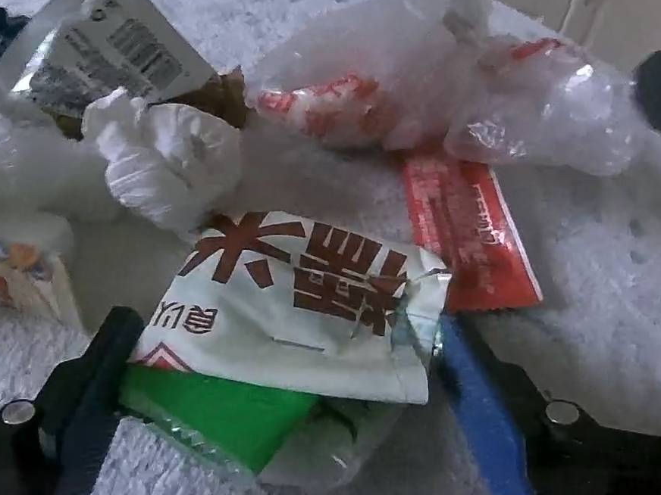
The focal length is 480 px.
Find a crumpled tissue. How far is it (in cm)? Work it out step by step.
Location: (164, 157)
Opposite edges: (84, 113), (229, 194)
Size in pixels = √((229 - 84)² + (194 - 113)²) = 166 px
Real size ≈ 5.3 cm
Distance from the camera = focal length · real size / size in pixels = 480 · 5.3 / 166 = 15.3 cm
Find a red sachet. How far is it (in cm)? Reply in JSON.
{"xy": [468, 240], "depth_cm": 15.4}
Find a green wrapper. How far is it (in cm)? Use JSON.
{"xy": [210, 410], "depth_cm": 9.3}
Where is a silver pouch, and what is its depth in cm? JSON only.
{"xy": [104, 53], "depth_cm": 15.2}
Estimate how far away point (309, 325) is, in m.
0.112
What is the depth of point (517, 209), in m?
0.177
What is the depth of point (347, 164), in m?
0.188
